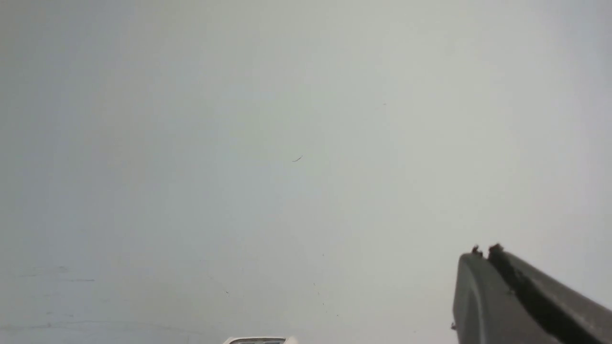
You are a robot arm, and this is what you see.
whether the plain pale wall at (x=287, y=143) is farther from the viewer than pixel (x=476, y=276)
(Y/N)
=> Y.
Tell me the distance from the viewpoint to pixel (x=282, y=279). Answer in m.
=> About 0.845 metres.
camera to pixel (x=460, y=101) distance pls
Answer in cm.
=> About 74.8 centimetres.
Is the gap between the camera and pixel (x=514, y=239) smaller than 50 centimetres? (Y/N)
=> N.
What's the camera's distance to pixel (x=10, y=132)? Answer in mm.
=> About 983 millimetres.
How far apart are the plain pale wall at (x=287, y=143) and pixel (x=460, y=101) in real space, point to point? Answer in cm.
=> About 31.8 centimetres.
